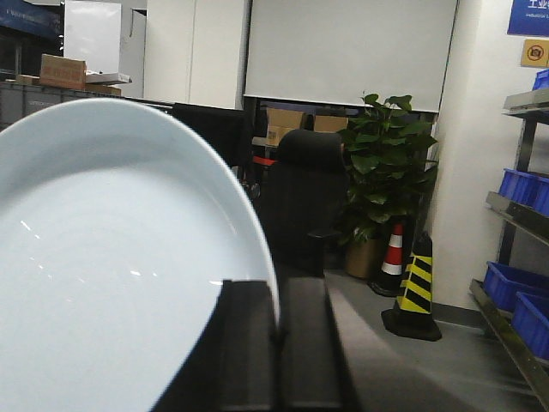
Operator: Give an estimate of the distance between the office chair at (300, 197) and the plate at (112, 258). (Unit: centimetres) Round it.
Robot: 177 centimetres
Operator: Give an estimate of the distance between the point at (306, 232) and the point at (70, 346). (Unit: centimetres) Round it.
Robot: 176 centimetres
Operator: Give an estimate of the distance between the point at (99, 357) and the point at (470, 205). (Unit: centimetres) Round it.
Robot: 261 centimetres
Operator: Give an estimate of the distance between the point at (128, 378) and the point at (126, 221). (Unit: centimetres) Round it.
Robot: 5 centimetres
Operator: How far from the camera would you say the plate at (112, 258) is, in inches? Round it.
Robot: 6 inches
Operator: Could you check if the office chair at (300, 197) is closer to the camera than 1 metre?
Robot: No
